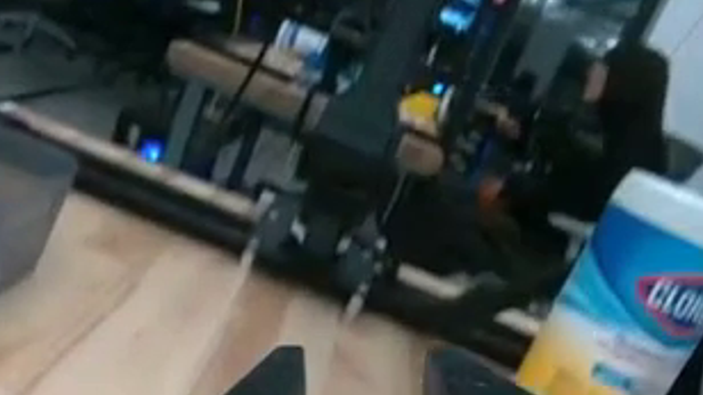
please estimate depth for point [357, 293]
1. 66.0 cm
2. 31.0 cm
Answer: 1
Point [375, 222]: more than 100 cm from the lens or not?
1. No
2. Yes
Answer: 1
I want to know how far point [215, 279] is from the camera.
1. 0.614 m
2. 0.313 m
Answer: 1
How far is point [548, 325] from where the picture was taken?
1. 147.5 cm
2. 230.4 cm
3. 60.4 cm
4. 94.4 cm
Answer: 3
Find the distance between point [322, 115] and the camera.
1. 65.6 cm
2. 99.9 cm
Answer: 1
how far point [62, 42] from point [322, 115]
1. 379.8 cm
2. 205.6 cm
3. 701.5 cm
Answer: 1
